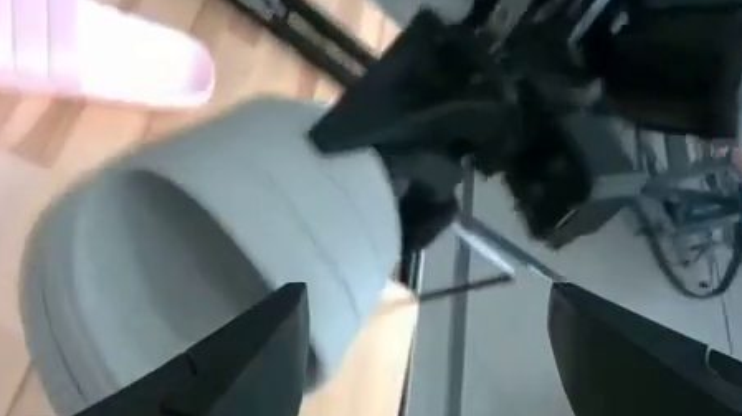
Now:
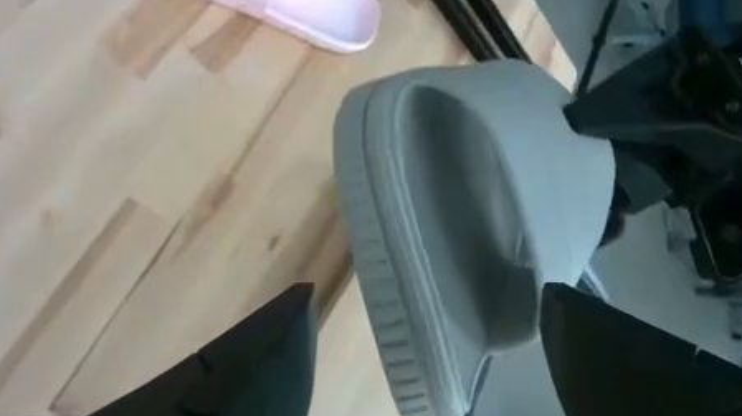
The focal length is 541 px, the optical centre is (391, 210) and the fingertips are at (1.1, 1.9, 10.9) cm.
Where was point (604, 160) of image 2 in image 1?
[367, 173]
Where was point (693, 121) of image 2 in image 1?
[443, 103]
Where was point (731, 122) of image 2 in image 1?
[480, 94]
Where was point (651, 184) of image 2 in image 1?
[445, 168]
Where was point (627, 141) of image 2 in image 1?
[391, 141]
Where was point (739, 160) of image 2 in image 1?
[511, 124]
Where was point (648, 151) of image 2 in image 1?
[425, 140]
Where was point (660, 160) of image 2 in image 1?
[445, 144]
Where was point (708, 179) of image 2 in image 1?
[489, 149]
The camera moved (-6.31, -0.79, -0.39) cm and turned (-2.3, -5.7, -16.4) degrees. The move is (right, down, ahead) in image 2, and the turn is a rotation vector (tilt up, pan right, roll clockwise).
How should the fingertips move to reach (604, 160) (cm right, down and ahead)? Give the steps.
In image 1: (367, 173)
Lens distortion: small
Corrected for the turn = (367, 173) rotated by (2.3, 5.7, 16.4) degrees = (435, 154)
Disparity in x = 435 - 604 = -169 px
Pixels from centre = 435 - 391 = 44 px
Depth = (focal length * move right - pixels from centre * move ahead) / disparity = (541 * (-6.31) - 44 * (-0.39)) / (-169) = (-3413.71 - (-17.16)) / (-169) = -3396.55 / (-169) = 20.1 cm
Right of the camera = (x - centre x) * depth / focal length = (604 - 391) * 20.1 / 541 = 7.9 cm
Down from the camera = (y - centre y) * depth / focal length = (160 - 210) * 20.1 / 541 = -1.9 cm
From the fingertips = (right, down, depth) - fingertips = (7.9, -1.9, 20.1) - (1.1, 1.9, 10.9) = (6.8, -3.8, 9.2) cm
Is that point where the fingertips would close? no
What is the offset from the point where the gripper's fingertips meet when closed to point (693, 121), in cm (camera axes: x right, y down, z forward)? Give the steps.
In image 1: (443, 103)
Lens distortion: small
Corrected for the turn = (443, 103) rotated by (2.3, 5.7, 16.4) degrees = (530, 106)
Disparity in x = 530 - 693 = -163 px
Pixels from centre = 530 - 391 = 139 px
Depth = (focal length * move right - pixels from centre * move ahead) / disparity = (541 * (-6.31) - 139 * (-0.39)) / (-163) = (-3413.71 - (-54.21)) / (-163) = -3359.5 / (-163) = 20.6 cm
Right of the camera = (x - centre x) * depth / focal length = (693 - 391) * 20.6 / 541 = 11.5 cm
Down from the camera = (y - centre y) * depth / focal length = (121 - 210) * 20.6 / 541 = -3.4 cm
From the fingertips = (right, down, depth) - fingertips = (11.5, -3.4, 20.6) - (1.1, 1.9, 10.9) = (10.4, -5.3, 9.7) cm
Is that point where the fingertips would close? no
